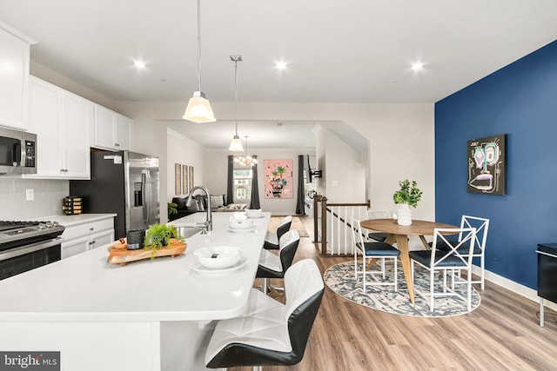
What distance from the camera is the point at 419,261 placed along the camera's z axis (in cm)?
307

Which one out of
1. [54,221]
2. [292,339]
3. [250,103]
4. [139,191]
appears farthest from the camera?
[250,103]

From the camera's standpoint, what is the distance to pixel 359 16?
238 cm

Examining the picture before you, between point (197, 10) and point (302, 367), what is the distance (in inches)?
111

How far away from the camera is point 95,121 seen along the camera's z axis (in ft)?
12.5

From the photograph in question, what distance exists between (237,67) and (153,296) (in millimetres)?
2978

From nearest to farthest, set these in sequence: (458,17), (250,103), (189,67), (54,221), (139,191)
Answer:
(458,17), (54,221), (189,67), (139,191), (250,103)

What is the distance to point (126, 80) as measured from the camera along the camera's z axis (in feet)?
12.5

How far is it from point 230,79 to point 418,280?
3.61 m

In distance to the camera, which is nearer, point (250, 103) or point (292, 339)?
point (292, 339)

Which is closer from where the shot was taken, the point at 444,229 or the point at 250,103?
the point at 444,229

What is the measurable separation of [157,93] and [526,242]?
5172 millimetres

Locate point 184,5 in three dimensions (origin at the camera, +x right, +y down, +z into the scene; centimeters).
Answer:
(-73, -139, 222)

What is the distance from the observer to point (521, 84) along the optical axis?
3250 mm

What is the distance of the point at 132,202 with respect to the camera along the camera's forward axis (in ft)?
12.6

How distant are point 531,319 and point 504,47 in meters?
2.68

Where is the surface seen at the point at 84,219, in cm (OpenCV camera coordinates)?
(-220, 39, 327)

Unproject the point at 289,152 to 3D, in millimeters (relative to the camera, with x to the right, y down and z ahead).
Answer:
(441, -1340, 11641)

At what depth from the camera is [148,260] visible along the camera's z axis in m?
1.53

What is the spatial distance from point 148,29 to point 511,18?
3130 mm

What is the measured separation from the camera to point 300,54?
308cm

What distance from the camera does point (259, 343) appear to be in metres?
1.22

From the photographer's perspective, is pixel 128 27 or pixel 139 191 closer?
pixel 128 27
